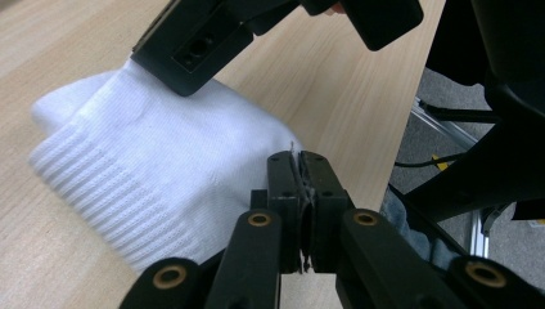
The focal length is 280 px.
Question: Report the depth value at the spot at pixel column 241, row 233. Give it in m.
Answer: 0.065

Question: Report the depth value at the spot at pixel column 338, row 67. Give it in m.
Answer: 0.197

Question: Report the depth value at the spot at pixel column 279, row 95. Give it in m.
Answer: 0.171

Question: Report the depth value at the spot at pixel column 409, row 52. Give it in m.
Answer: 0.231

